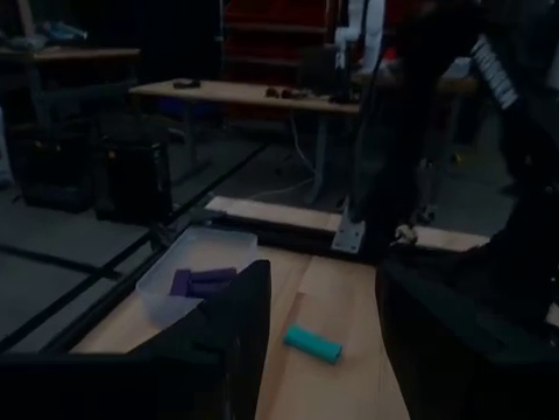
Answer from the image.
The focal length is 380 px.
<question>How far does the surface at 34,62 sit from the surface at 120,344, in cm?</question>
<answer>about 314.4cm</answer>
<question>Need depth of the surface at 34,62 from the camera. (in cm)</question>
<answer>about 286.3cm</answer>
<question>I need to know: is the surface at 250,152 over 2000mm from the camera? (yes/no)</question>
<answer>yes</answer>
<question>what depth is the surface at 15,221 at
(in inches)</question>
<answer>about 100.1in</answer>
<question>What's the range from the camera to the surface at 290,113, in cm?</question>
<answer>about 301.4cm</answer>
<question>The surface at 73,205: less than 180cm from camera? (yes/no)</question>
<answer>no</answer>
